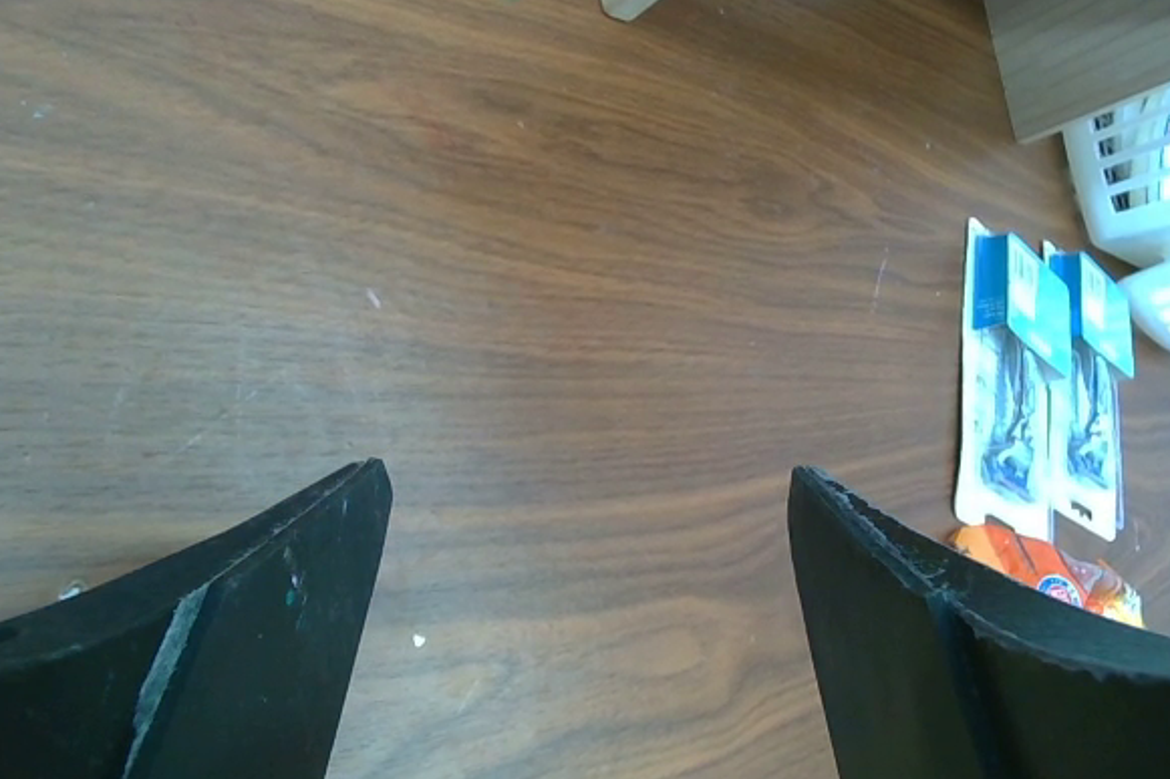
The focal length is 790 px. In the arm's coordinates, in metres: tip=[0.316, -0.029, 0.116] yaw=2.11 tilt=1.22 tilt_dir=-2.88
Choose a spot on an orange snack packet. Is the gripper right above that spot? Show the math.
Orange snack packet: at (1044, 568)
Going straight down, the gripper lands at: (379, 518)
Gap right in the picture ~ 0.351 m
Gap up in the picture ~ -0.012 m
Picture right, in the arm's axes = (cos(yaw), sin(yaw)) = (cos(2.11), sin(2.11)) = (-0.513, 0.858)
Picture up, in the arm's axes = (-sin(yaw), cos(yaw)) = (-0.858, -0.513)
Move = gap right * picture right + gap up * picture up = 0.351 * (-0.513, 0.858) + (-0.012) * (-0.858, -0.513) = (-0.170, 0.307) m
New position = tip + move = (0.316, -0.029) + (-0.170, 0.307) = (0.146, 0.278) m
Distance to move = sqrt((-0.170)**2 + 0.307**2) = 0.351 m
Lined up (within 0.02 m)? 0.351 >= 0.02, so no
